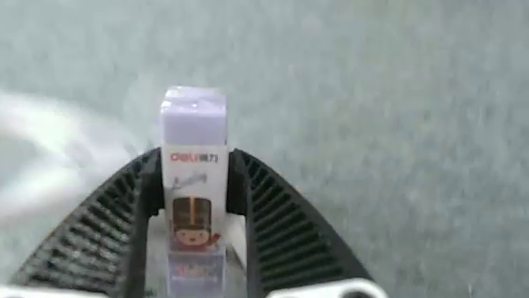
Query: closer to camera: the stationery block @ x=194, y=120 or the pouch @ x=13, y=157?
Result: the stationery block
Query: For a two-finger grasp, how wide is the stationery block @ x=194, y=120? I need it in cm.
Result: ~1.9 centimetres
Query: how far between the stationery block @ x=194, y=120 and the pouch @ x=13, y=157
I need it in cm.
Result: ~34.3 centimetres
